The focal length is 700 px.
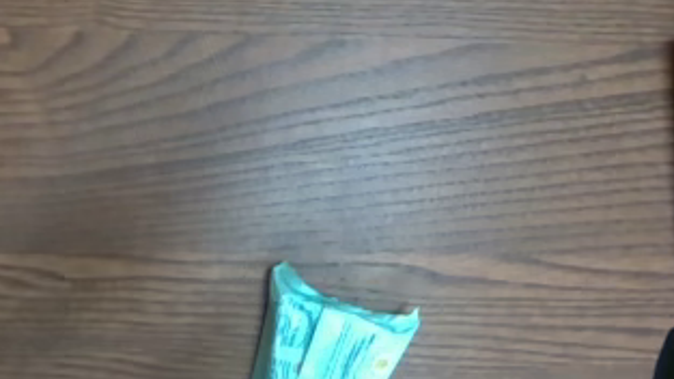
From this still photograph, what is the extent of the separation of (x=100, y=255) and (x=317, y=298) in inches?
4.57

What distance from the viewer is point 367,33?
39.3cm

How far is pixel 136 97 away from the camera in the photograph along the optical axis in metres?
0.371

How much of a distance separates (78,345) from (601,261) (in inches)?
11.24

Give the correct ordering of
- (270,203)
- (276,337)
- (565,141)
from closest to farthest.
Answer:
(276,337)
(270,203)
(565,141)

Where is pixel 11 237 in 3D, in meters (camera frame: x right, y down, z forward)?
(-0.171, 0.026, 0.357)

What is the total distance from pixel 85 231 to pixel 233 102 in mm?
105

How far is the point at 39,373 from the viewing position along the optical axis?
0.356 meters

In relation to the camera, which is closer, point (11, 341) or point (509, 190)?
point (11, 341)

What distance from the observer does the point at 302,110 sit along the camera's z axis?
38.5cm

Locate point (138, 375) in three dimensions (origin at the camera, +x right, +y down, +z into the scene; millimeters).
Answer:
(-103, 96, 364)

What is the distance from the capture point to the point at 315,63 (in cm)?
38.7

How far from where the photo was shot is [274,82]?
1.257 ft

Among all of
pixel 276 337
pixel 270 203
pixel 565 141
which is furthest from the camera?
pixel 565 141

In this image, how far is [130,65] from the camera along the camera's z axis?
37.2 centimetres

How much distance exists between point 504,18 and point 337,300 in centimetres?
18.7

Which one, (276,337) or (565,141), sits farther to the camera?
(565,141)

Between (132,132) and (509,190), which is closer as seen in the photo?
(132,132)

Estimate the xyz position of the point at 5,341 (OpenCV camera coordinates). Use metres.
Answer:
(-0.171, 0.078, 0.354)

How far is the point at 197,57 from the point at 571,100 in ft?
0.702

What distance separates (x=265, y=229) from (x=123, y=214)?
2.99 inches

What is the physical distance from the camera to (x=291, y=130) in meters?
0.383

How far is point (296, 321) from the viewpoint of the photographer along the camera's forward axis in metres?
0.352
